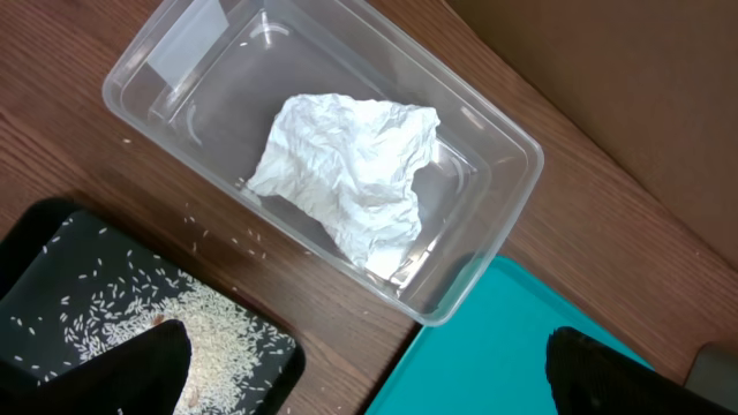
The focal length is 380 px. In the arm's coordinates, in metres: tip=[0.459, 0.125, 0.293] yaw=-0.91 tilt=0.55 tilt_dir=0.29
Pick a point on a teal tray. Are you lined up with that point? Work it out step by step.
Teal tray: pixel (469, 370)
Going straight down, the gripper lands at: (308, 255)
Offset right in the picture ≈ 0.179 m
Offset up in the picture ≈ -0.128 m
Picture right, in the arm's axes = (cos(yaw), sin(yaw)) = (cos(-0.91), sin(-0.91)) = (0.614, -0.790)
Picture up, in the arm's axes = (-sin(yaw), cos(yaw)) = (0.790, 0.614)
Move = offset right × picture right + offset up × picture up = 0.179 × (0.614, -0.790) + (-0.128) × (0.790, 0.614) = (0.009, -0.220) m
New position = tip + move = (0.459, 0.125) + (0.009, -0.220) = (0.468, -0.095) m
Length of the move = √(0.009² + (-0.220)²) = 0.220 m
Lined up (within 0.02 m)? 0.220 ≥ 0.02, so no
